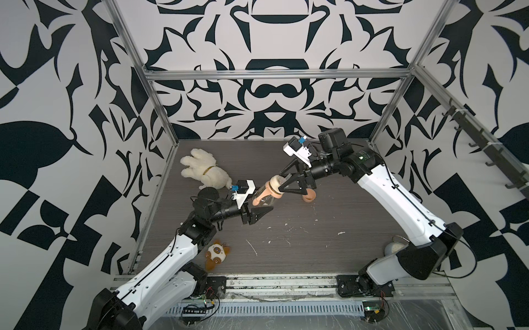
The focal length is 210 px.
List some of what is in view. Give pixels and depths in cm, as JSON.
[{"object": "white perforated cable duct", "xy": [291, 308], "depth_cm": 71.9}, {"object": "small brown white plush toy", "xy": [216, 253], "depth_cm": 80.5}]
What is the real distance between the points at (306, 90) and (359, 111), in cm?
33.5
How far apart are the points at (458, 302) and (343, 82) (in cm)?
96.2
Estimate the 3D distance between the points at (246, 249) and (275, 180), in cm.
39.3
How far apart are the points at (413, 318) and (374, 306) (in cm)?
12.7
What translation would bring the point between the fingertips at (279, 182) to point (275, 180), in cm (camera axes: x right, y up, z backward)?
-1.3, 0.6, 0.9
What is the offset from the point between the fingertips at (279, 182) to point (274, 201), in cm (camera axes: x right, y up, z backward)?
-1.7, -6.3, -2.1
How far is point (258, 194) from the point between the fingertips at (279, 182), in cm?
10.7
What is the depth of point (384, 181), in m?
0.473
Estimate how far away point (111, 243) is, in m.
0.765
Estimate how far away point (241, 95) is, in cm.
104.7
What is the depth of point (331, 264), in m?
0.811
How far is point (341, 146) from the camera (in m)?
0.547
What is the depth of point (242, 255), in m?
0.829
